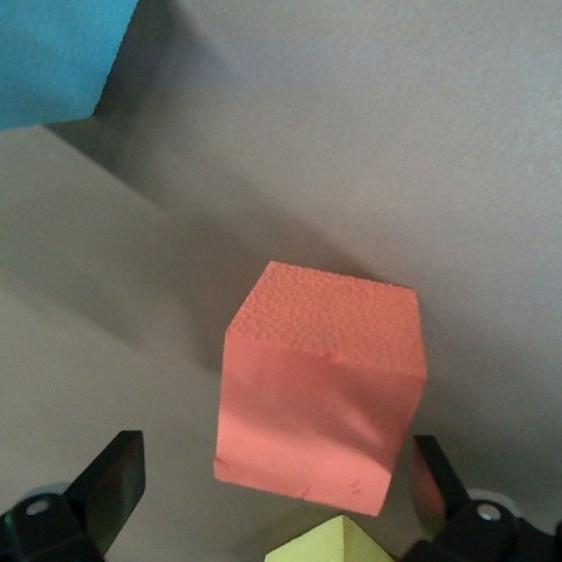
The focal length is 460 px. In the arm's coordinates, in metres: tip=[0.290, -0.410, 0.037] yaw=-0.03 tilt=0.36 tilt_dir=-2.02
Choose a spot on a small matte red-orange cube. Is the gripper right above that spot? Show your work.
Small matte red-orange cube: pixel (322, 386)
Spot straight below the gripper: (278, 457)
Error right in the picture ≈ 0.018 m
Error up in the picture ≈ 0.042 m
Picture right, in the arm's axes = (cos(yaw), sin(yaw)) = (cos(-0.03), sin(-0.03)) = (1.000, -0.030)
Picture up, in the arm's axes = (-sin(yaw), cos(yaw)) = (0.030, 1.000)
Move = error right * picture right + error up * picture up = 0.018 * (1.000, -0.030) + 0.042 * (0.030, 1.000) = (0.019, 0.041) m
Goal = tip + move = (0.290, -0.410) + (0.019, 0.041) = (0.309, -0.369) m
Length of the move = sqrt(0.019^2 + 0.041^2) = 0.045 m
Lined up (within 0.02 m)? 0.045 >= 0.02, so no
